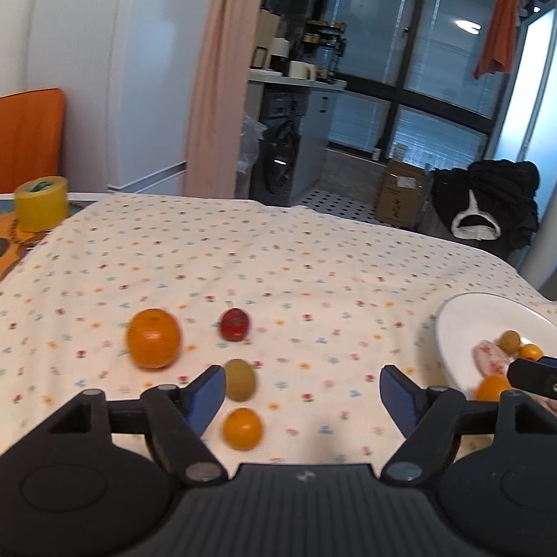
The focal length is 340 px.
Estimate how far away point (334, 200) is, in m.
2.636
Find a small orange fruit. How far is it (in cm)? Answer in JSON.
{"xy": [152, 332], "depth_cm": 21.3}
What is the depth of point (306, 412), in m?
0.225
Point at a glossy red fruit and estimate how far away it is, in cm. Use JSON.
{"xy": [234, 322], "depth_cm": 26.2}
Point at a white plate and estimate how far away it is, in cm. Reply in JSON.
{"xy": [472, 318], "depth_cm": 31.4}
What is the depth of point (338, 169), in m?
2.693
